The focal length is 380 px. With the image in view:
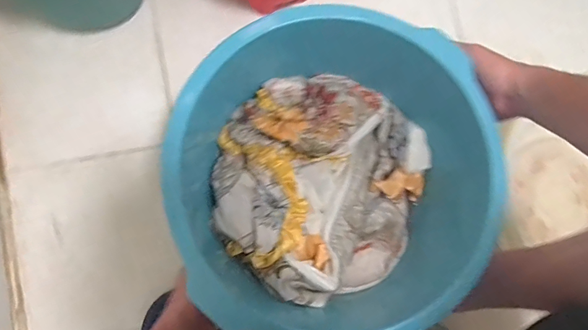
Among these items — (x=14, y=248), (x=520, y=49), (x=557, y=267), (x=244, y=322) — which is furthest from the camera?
(x=520, y=49)

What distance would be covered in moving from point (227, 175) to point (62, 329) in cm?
38.6

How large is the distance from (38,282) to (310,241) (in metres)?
0.453

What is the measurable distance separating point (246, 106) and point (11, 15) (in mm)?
461

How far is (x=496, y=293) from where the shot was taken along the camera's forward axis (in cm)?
55.9

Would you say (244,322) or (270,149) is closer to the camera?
(244,322)

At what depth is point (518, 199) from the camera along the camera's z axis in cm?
74.8

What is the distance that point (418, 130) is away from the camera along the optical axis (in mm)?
566

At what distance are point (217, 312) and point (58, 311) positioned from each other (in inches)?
15.30

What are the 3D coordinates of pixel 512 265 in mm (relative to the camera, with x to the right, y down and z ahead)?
(303, 139, 533)

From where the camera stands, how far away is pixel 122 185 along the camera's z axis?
0.653m

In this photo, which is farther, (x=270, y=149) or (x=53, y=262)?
(x=53, y=262)

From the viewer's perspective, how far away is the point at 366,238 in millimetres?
579

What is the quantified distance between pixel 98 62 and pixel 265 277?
20.26 inches

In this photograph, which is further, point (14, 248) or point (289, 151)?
point (14, 248)

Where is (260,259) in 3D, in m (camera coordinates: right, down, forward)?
(-0.042, 0.120, 0.491)

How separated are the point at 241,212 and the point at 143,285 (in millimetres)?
262

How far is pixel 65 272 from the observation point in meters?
0.629

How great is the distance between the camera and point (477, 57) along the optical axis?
0.486m

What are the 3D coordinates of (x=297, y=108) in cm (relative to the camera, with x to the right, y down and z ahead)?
(0.5, -7.8, 53.0)

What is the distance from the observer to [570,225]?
0.743 m

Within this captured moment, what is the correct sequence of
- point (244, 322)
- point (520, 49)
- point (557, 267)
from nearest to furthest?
point (244, 322) < point (557, 267) < point (520, 49)

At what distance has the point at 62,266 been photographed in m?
0.629
